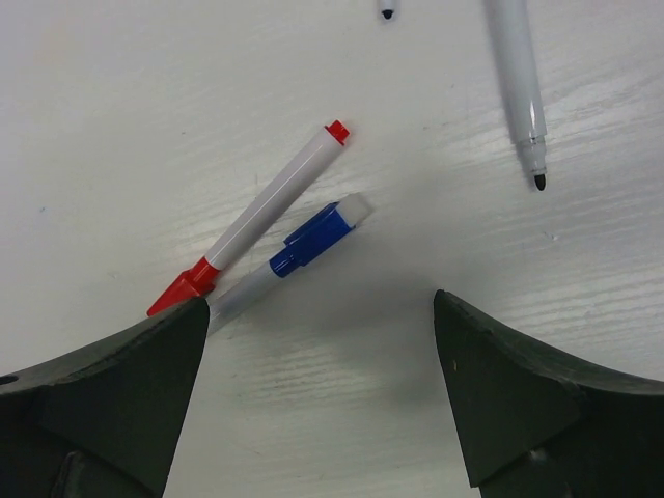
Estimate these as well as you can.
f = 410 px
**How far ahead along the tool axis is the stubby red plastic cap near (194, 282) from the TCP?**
~1.1 cm

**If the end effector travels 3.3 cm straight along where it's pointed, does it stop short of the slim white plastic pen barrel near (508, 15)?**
yes

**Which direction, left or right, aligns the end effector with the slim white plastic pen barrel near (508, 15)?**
right

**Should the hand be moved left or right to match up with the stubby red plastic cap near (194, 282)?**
left

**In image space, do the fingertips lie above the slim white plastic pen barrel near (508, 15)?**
no

